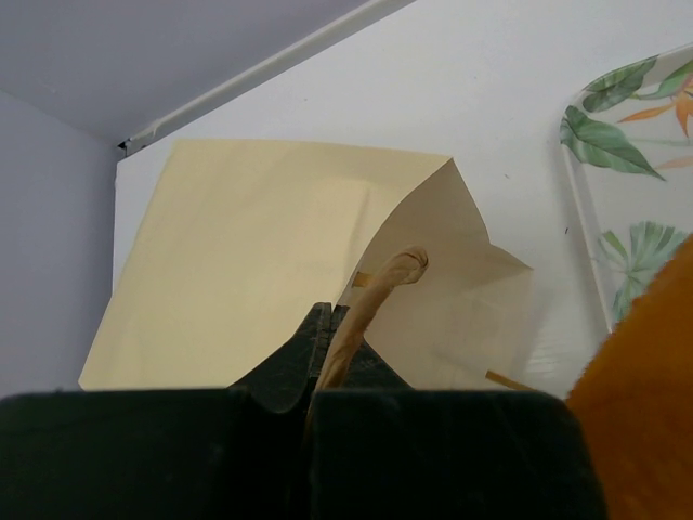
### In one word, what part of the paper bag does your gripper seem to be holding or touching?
Handle

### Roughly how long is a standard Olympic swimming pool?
50 metres

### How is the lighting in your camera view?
The lighting is rather dim and soft, but the main objects are still easy to see.

### Please determine how far apart the white leaf-patterned tray at pixel (628, 142) and the point at (504, 304) are.
138 millimetres.

### What depth does the camera see the white leaf-patterned tray at pixel (628, 142) at?
284 millimetres.

### Less than 200 millimetres from the camera: is that where the point at (633, 50) is?
No.

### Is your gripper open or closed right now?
It looks closed, with the tips of its jaws brought together.

